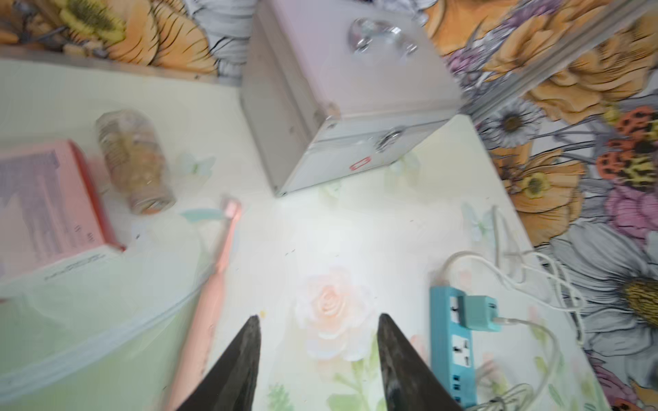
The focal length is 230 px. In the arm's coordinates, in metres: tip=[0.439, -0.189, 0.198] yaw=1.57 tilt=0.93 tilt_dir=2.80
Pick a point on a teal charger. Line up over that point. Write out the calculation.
Teal charger: pixel (476, 312)
Spot straight below the gripper: (251, 310)
Gap right in the picture ≈ 0.303 m
Gap up in the picture ≈ -0.008 m
Picture right, in the arm's axes = (cos(yaw), sin(yaw)) = (cos(1.57), sin(1.57)) = (0.001, 1.000)
Picture up, in the arm's axes = (-sin(yaw), cos(yaw)) = (-1.000, 0.001)
Move = gap right * picture right + gap up * picture up = 0.303 * (0.001, 1.000) + (-0.008) * (-1.000, 0.001) = (0.008, 0.303) m
Goal = tip + move = (0.439, -0.189) + (0.008, 0.303) = (0.447, 0.114) m
Length of the move = sqrt(0.008^2 + 0.303^2) = 0.303 m
Lined up already (within 0.02 m)? 0.303 >= 0.02, so no
